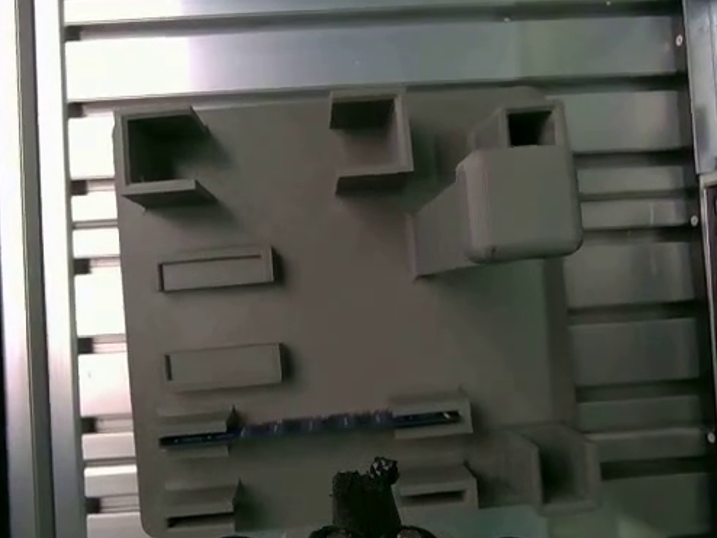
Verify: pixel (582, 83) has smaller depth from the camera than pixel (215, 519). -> No.
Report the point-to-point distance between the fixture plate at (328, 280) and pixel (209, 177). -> 7.7 cm.
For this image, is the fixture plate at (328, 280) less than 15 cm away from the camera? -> No.
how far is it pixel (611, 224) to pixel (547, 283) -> 4.8 cm.
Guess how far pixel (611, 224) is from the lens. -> 30.2 cm.
